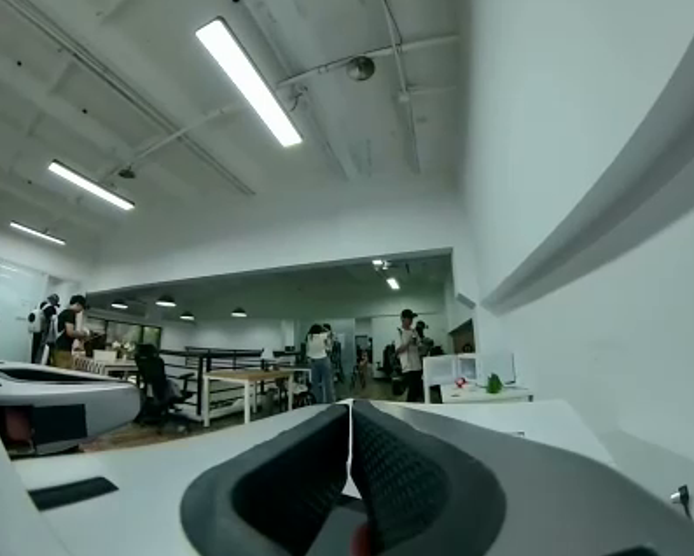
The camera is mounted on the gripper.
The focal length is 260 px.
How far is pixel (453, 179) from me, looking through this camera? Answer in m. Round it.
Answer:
~2.80 m
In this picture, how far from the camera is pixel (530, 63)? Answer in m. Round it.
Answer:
~0.66 m
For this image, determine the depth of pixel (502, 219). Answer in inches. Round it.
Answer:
~55 in
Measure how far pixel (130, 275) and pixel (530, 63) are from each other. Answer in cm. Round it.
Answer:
~609 cm
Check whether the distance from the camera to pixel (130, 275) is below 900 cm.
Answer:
yes
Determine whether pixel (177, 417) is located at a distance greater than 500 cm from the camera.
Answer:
no
